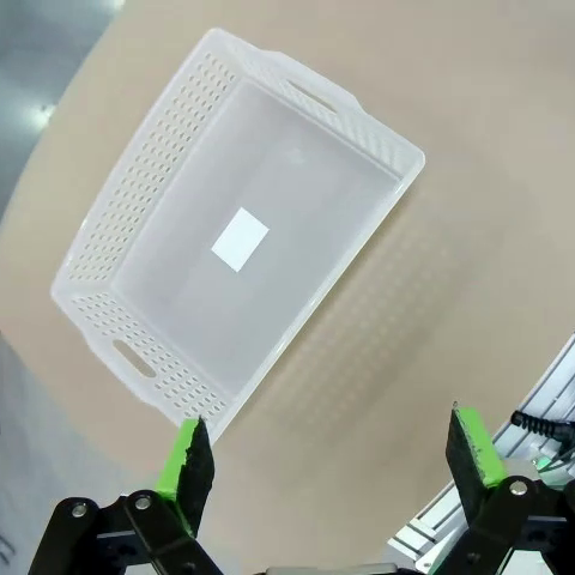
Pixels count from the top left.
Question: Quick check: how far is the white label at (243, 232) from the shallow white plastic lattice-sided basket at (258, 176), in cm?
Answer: Around 5.3 centimetres.

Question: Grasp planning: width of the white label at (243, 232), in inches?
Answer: Around 1.9 inches.

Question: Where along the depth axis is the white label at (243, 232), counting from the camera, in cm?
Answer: Around 39.2 centimetres.

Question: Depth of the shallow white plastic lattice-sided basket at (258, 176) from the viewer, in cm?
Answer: Around 38.5 centimetres.

